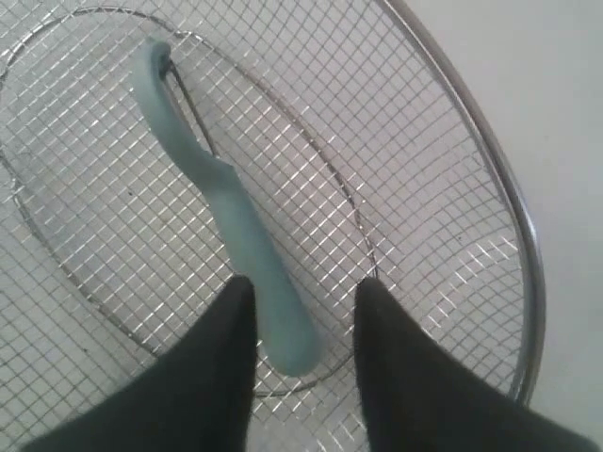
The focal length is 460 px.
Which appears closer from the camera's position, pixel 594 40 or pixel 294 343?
pixel 294 343

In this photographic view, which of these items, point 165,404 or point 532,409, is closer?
point 165,404

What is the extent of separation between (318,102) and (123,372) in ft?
0.528

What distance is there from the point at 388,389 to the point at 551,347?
0.645 ft

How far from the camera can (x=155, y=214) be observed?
22.5cm

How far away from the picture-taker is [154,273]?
22.2cm

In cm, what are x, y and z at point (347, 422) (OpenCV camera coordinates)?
(2.3, 10.5, 22.7)

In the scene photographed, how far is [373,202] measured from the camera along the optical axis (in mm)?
235

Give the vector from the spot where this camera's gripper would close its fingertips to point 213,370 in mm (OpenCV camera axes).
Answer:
(-16, -6, -43)

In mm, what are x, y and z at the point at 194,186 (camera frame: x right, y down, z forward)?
(-52, -9, 228)

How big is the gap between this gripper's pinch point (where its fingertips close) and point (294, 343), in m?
0.097

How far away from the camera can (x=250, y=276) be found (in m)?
0.216

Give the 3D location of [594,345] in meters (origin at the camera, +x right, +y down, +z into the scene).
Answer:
(0.150, 0.071, 0.238)

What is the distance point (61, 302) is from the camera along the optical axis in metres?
0.216

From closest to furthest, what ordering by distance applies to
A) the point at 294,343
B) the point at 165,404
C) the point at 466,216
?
the point at 165,404 → the point at 294,343 → the point at 466,216

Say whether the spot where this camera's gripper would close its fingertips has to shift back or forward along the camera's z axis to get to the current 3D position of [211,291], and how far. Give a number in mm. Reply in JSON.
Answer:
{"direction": "forward", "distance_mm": 104}

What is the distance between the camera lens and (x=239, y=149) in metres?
0.235

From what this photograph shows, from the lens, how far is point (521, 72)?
250 mm

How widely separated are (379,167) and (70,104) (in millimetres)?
153

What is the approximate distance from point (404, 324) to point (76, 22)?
0.215 m

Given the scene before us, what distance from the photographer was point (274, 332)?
21.3cm

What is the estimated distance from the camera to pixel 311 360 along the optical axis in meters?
0.213

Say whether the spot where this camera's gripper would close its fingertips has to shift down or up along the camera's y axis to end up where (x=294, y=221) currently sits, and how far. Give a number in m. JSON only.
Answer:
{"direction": "up", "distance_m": 0.026}

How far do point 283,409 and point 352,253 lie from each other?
0.270 feet

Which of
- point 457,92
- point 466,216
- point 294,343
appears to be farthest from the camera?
point 466,216

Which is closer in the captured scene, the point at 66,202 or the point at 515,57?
the point at 66,202
